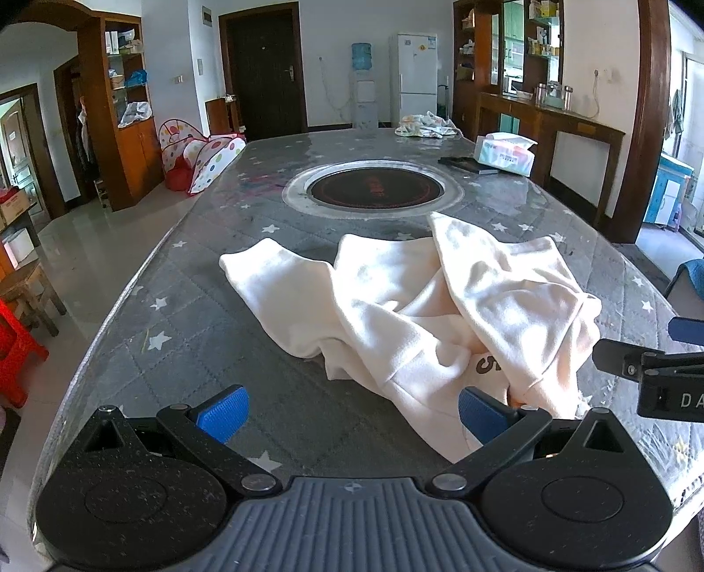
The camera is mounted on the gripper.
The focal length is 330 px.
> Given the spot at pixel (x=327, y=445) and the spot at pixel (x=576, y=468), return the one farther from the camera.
spot at pixel (x=327, y=445)
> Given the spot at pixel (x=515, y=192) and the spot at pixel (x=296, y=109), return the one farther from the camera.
spot at pixel (x=296, y=109)
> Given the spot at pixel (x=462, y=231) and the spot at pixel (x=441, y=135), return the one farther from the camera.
spot at pixel (x=441, y=135)
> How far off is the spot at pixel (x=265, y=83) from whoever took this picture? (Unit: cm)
347.9
